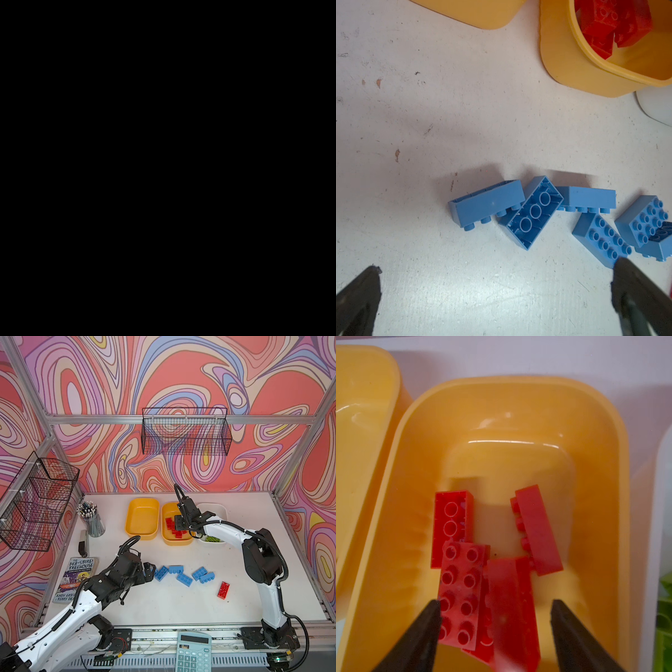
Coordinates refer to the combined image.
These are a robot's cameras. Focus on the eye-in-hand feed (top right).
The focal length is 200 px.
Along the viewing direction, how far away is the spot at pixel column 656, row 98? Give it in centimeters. 29.7
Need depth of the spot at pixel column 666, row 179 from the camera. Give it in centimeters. 33.6
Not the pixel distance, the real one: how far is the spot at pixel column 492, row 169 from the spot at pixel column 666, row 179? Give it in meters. 0.279
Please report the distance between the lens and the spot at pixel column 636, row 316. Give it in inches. 3.4
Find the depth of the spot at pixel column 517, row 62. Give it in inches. 9.4
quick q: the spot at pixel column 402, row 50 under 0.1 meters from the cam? nope
